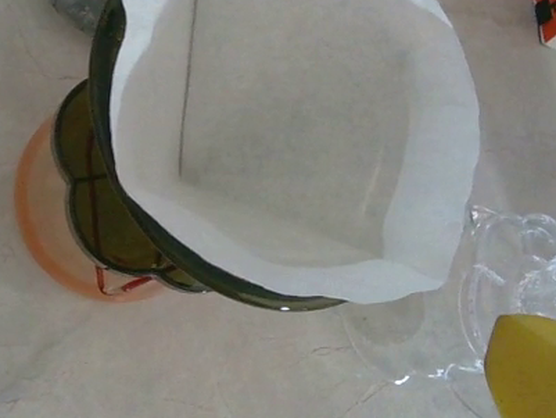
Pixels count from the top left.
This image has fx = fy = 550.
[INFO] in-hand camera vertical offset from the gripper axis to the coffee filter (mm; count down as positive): -1
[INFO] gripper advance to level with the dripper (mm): 93
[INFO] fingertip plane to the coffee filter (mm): 100
